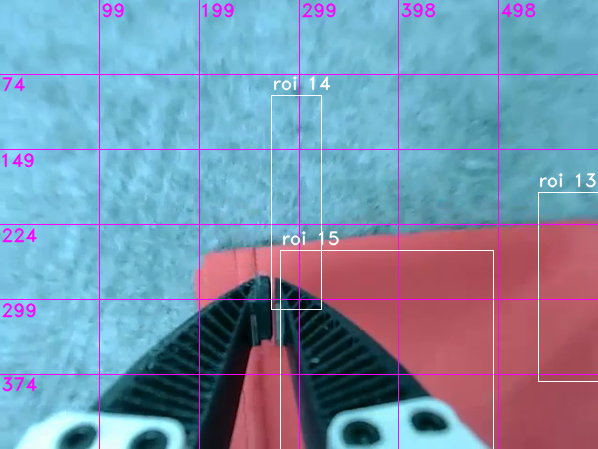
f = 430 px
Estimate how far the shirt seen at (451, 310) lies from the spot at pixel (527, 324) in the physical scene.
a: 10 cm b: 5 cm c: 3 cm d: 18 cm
c: 3 cm
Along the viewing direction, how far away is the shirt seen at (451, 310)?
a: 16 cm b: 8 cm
a: 16 cm
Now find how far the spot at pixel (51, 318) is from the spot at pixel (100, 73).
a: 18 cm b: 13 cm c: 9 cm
c: 9 cm
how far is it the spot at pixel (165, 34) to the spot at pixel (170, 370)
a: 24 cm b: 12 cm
b: 12 cm
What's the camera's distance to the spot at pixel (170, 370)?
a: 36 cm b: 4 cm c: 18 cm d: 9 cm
d: 9 cm
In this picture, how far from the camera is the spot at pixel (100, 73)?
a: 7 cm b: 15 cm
b: 15 cm
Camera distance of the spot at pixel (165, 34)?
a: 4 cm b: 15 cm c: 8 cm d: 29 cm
b: 15 cm
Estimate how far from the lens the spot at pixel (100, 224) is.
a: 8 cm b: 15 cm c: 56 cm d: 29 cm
b: 15 cm
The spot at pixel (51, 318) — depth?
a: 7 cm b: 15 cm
b: 15 cm
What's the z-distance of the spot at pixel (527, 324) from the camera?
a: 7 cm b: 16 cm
b: 16 cm
